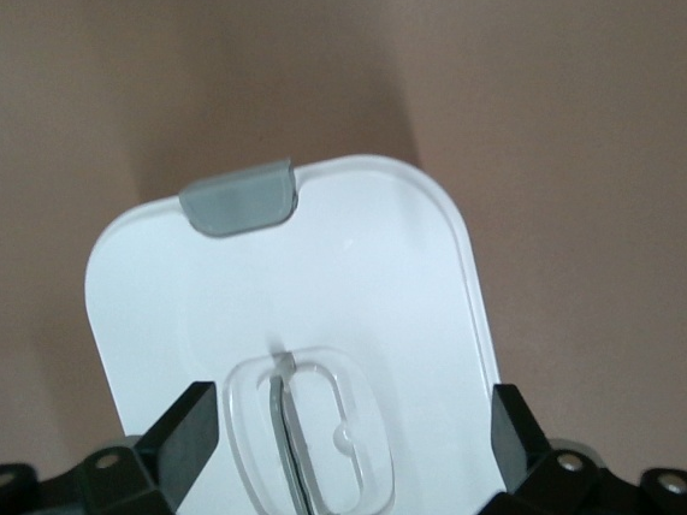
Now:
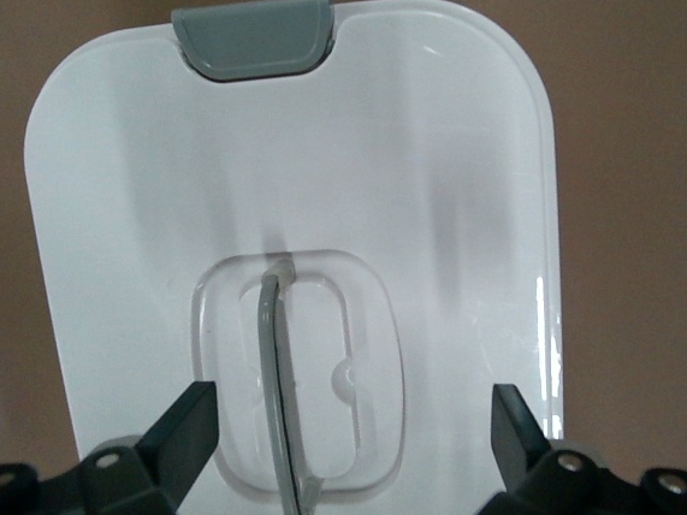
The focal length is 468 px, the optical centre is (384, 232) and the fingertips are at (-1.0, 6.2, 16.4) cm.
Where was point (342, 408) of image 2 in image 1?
[344, 459]
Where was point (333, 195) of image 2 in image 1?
[314, 307]
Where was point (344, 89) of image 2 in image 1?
[310, 231]
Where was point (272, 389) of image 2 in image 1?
[283, 445]
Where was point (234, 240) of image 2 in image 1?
[246, 346]
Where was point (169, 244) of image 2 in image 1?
[199, 355]
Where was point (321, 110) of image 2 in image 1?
[296, 248]
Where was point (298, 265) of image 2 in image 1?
[297, 358]
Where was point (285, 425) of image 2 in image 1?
[297, 471]
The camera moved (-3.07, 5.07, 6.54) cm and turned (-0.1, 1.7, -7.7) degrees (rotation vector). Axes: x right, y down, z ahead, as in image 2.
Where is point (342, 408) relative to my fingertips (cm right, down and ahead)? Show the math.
In image 1: (344, 459)
Lens distortion: small
Corrected for the turn = (344, 459) rotated by (0.1, -1.7, 7.7) degrees = (300, 451)
Disparity in y = 451 - 408 = 43 px
Pixels from centre = 451 - 232 = 219 px
Depth = (focal length × move down - pixels from centre × move ahead) / disparity = (468 × 5.07 - 219 × 6.54) / 43 = (2372.76 - 1432.26) / 43 = 940.5 / 43 = 21.9 cm
Right of the camera = (x - centre x) × depth / focal length = (342 - 384) × 21.9 / 468 = -2.0 cm
Down from the camera = (y - centre y) × depth / focal length = (408 - 232) × 21.9 / 468 = 8.2 cm
Offset = (right, down, depth) - fingertips = (-2.0, 8.2, 21.9) - (-1.0, 6.2, 16.4) = (-1.0, 2.0, 5.5) cm
Would the fingertips close on that exact spot? no
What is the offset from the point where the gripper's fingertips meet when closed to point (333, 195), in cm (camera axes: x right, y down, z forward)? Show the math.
In image 1: (314, 307)
Lens distortion: small
Corrected for the turn = (314, 307) rotated by (0.1, -1.7, 7.7) degrees = (290, 296)
Disparity in y = 296 - 195 = 101 px
Pixels from centre = 296 - 232 = 64 px
Depth = (focal length × move down - pixels from centre × move ahead) / disparity = (468 × 5.07 - 64 × 6.54) / 101 = (2372.76 - 418.56) / 101 = 1954.2 / 101 = 19.3 cm
Right of the camera = (x - centre x) × depth / focal length = (333 - 384) × 19.3 / 468 = -2.1 cm
Down from the camera = (y - centre y) × depth / focal length = (195 - 232) × 19.3 / 468 = -1.5 cm
Offset = (right, down, depth) - fingertips = (-2.1, -1.5, 19.3) - (-1.0, 6.2, 16.4) = (-1.1, -7.7, 2.9) cm
Would the fingertips close on that exact spot? no
